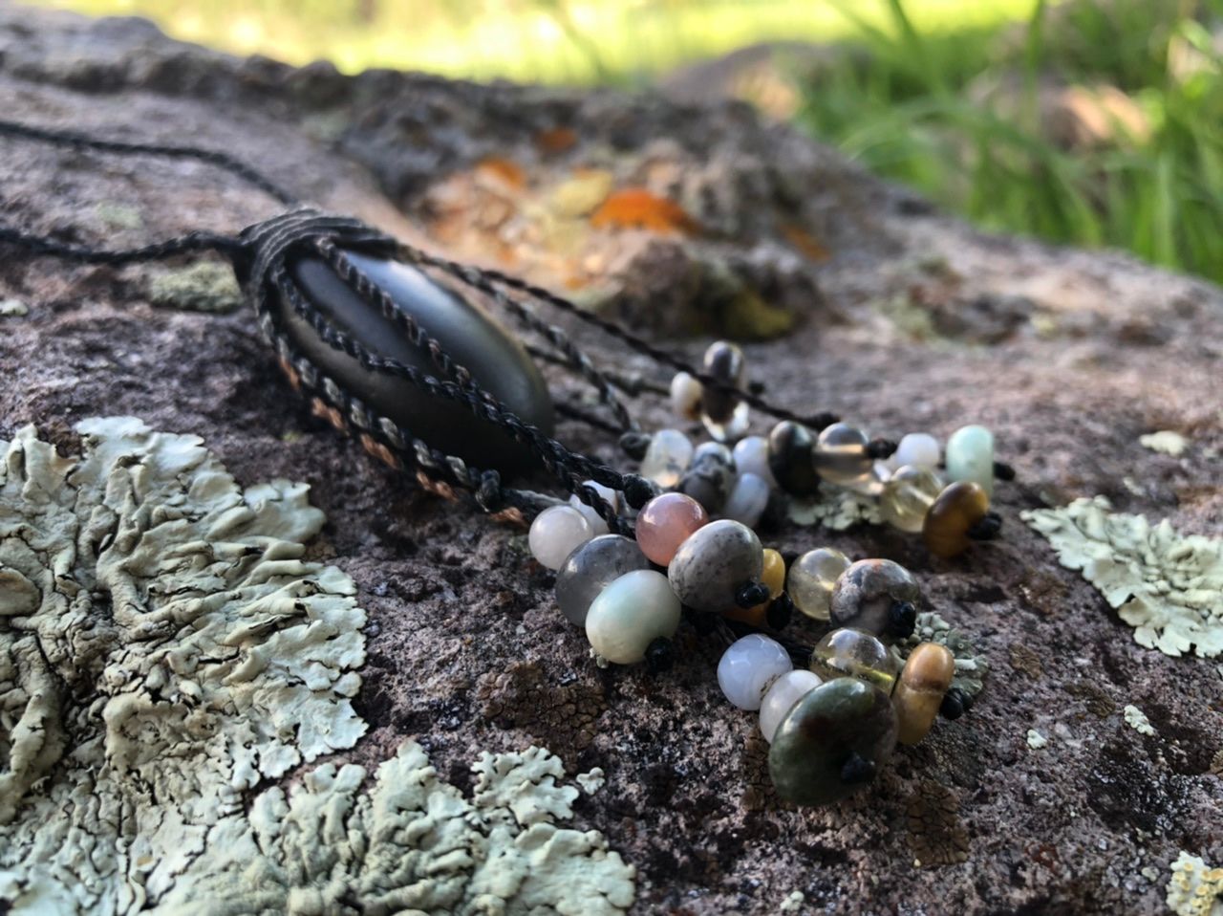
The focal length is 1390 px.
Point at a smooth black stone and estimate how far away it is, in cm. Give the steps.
Position in the image: (392, 343)
Opposite edges: (291, 270), (550, 434)
Size in the image = √((550 − 291)² + (434 − 270)²) = 307 px
Physical size ≈ 2.6 cm
Depth = focal length × physical size ÷ size in the image = 1390 × 2.6 ÷ 307 = 11.8 cm
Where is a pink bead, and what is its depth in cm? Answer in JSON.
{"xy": [668, 526], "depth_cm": 10.5}
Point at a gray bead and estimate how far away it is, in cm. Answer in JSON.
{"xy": [594, 572], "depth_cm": 10.4}
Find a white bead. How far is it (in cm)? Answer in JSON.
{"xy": [632, 616], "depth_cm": 10.0}
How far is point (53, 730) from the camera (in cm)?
9.7
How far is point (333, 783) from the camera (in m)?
0.093
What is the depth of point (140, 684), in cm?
9.8
